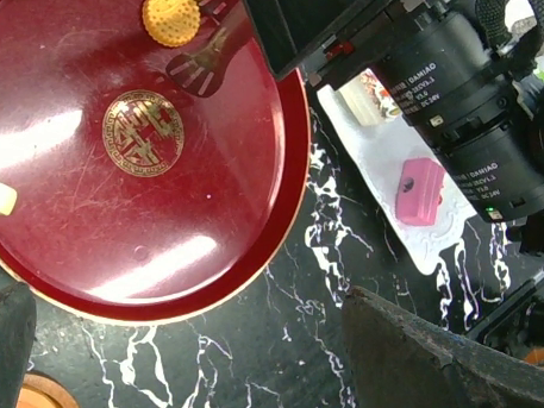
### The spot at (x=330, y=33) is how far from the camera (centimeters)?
Its depth is about 24.9 centimeters.

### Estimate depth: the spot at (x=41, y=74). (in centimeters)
36.2 centimeters or so.

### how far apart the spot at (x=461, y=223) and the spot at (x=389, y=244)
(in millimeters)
Just about 95 millimeters.

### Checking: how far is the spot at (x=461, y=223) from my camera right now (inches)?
Roughly 24.1 inches.

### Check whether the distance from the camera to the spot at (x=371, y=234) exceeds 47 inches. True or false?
False.

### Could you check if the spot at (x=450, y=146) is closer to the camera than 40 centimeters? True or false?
True.

